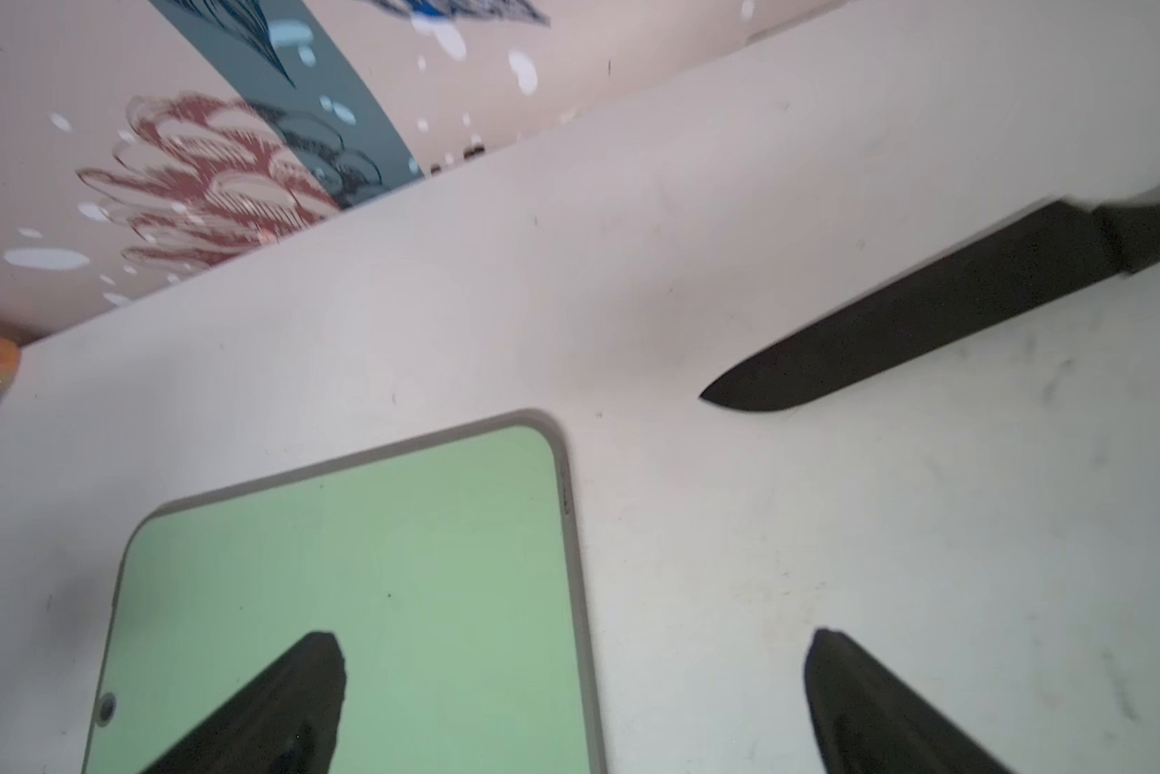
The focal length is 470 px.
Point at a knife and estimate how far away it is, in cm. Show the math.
Location: (1060, 248)
Endpoints: (962, 248), (992, 325)
Apparent size = √((992 - 962)² + (325 - 248)²) = 83 px
Real size ≈ 4.0 cm
Distance = focal length · real size / apparent size = 470 · 4.0 / 83 = 22.7 cm
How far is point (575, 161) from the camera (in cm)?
34.0
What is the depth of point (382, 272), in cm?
36.5
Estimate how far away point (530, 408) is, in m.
0.288
